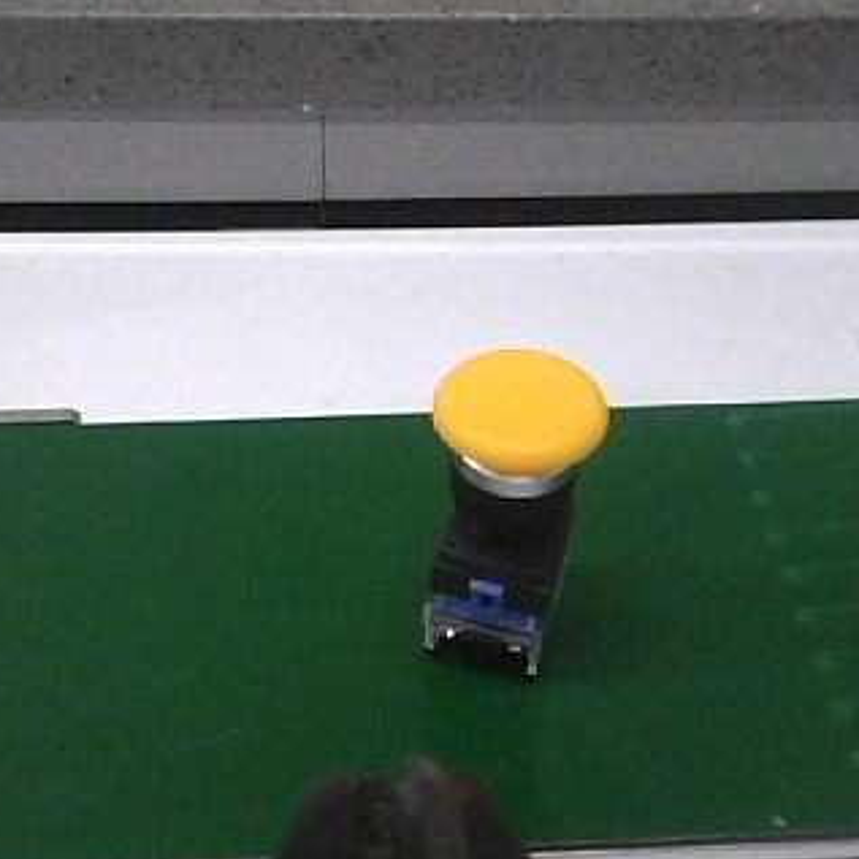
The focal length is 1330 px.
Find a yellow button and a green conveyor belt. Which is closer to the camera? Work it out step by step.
Yellow button: at (518, 410), depth: about 28.5 cm
Green conveyor belt: at (44, 648), depth: about 33.6 cm
Compare the depths: 28.5 < 33.6
Answer: yellow button
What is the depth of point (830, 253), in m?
0.579
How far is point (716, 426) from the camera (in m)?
0.398
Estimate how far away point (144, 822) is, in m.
0.301
